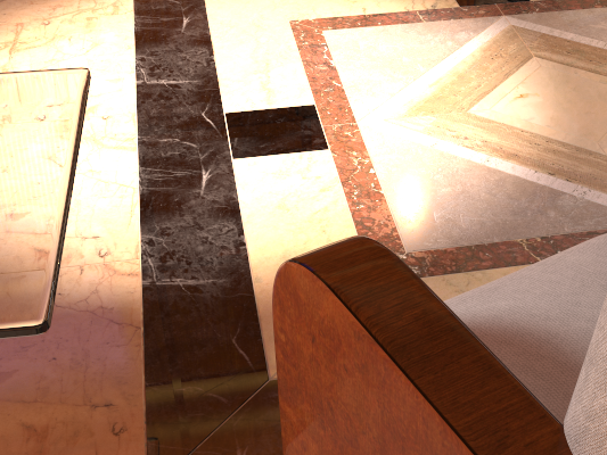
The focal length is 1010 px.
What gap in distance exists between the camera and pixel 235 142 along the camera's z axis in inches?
102

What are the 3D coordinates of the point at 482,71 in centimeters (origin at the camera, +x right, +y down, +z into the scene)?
(51, -45, 288)

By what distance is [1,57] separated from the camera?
3041 millimetres

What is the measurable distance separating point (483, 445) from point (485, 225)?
1329mm

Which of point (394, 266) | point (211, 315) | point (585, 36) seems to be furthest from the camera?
point (585, 36)

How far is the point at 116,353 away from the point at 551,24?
1839 millimetres

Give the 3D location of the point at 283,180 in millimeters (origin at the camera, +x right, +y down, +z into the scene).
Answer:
(-48, -113, 2442)

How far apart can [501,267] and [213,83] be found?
1.11 meters

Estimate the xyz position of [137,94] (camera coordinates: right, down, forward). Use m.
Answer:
(-0.45, -0.36, 2.82)

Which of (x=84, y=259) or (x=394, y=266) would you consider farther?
(x=84, y=259)

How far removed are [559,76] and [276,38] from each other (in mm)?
860

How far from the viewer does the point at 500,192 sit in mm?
2363

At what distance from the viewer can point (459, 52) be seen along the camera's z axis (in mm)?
2978

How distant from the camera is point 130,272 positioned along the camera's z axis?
7.11 feet

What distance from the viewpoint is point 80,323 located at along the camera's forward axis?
2038mm

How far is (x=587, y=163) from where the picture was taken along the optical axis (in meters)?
2.46

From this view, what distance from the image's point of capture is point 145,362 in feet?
6.36

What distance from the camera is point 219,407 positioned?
1.83 metres

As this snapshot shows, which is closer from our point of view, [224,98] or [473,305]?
[473,305]

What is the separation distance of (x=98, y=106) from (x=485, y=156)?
105 centimetres

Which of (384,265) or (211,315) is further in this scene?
(211,315)

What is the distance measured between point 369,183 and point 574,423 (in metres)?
1.50

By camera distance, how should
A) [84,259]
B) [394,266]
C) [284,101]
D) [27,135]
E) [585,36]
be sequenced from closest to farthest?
[394,266] < [27,135] < [84,259] < [284,101] < [585,36]
